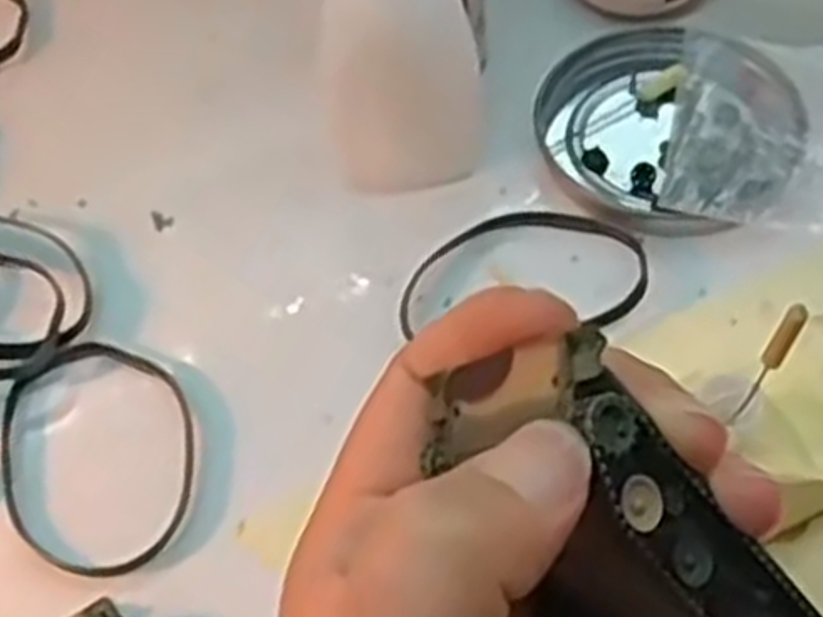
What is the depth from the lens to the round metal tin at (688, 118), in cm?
37.3
